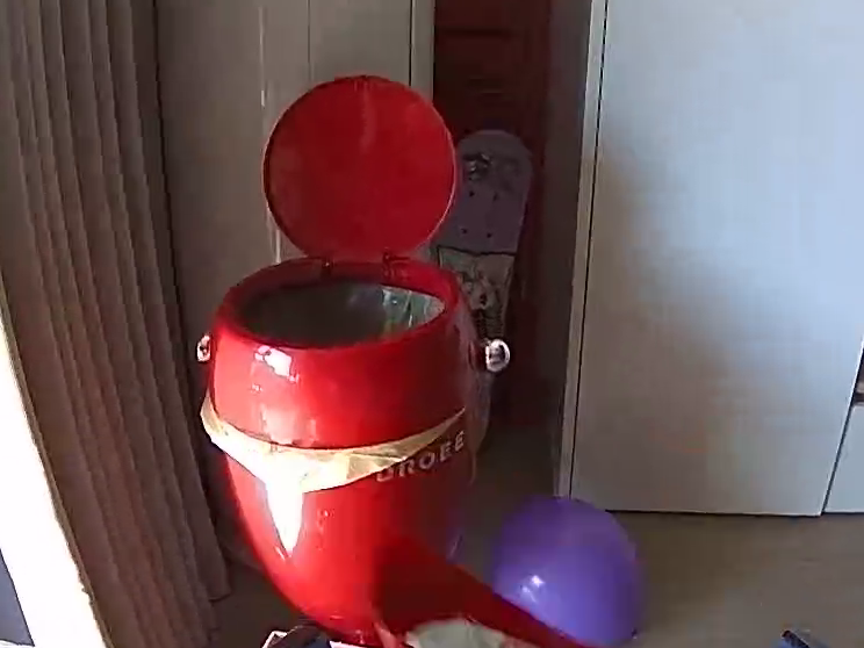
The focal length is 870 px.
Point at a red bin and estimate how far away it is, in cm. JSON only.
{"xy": [342, 353], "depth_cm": 68.0}
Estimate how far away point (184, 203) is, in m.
0.934
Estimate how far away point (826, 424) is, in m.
1.324
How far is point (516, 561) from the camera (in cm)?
107.9
